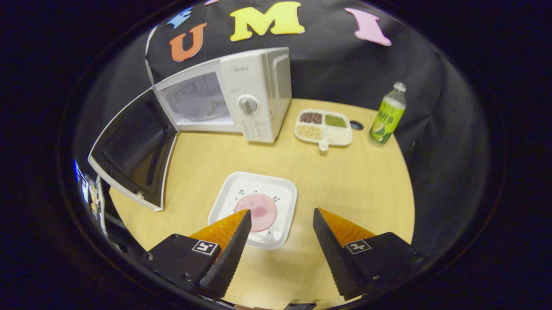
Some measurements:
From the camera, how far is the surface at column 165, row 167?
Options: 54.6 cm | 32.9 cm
32.9 cm
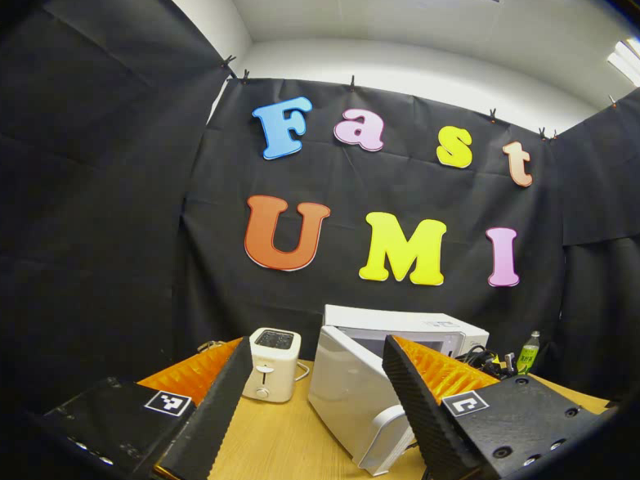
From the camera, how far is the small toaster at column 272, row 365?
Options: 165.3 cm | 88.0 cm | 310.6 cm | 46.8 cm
46.8 cm
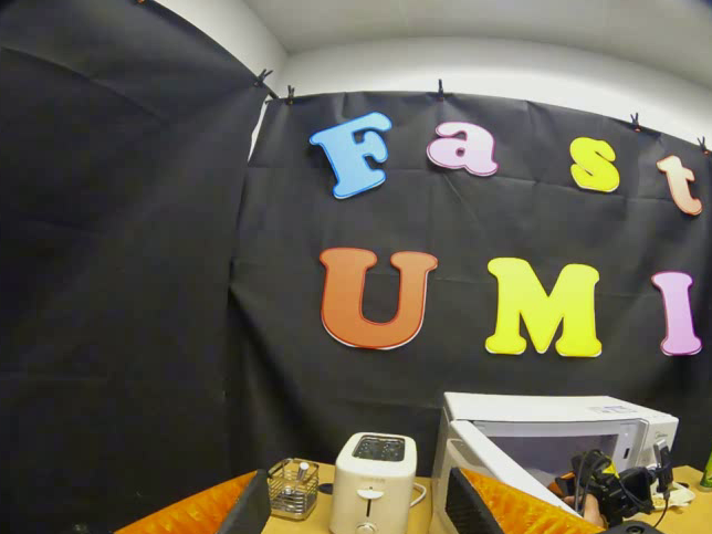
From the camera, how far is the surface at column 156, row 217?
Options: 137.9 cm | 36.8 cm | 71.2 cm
71.2 cm
